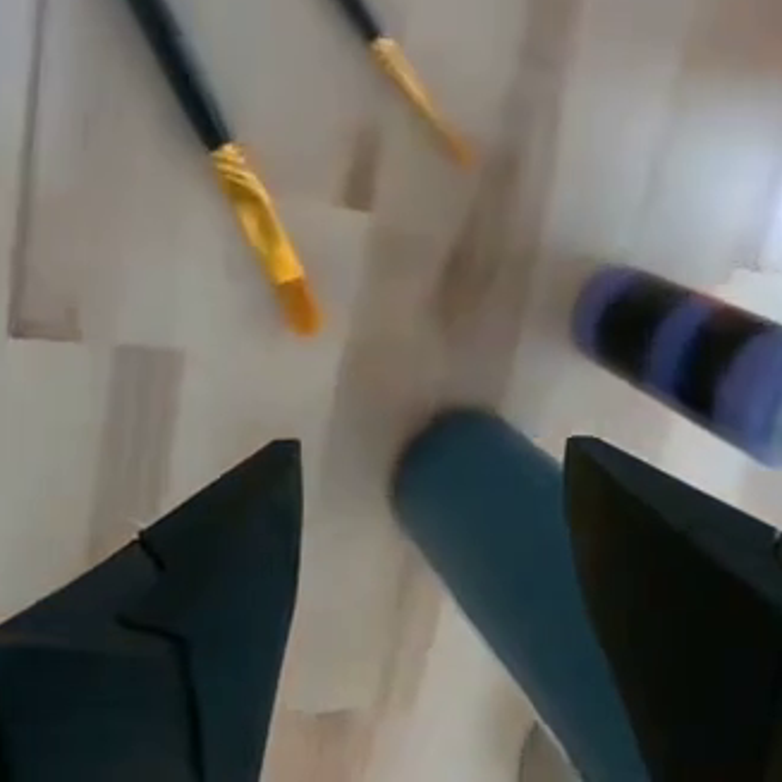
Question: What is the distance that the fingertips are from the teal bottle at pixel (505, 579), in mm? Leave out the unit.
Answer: 91

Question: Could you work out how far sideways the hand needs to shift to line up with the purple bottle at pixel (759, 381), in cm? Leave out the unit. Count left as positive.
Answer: -8.1

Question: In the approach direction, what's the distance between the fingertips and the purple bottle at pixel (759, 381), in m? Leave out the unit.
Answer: 0.075

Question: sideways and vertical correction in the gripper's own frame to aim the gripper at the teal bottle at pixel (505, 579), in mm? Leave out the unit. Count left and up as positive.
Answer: [-21, -64]

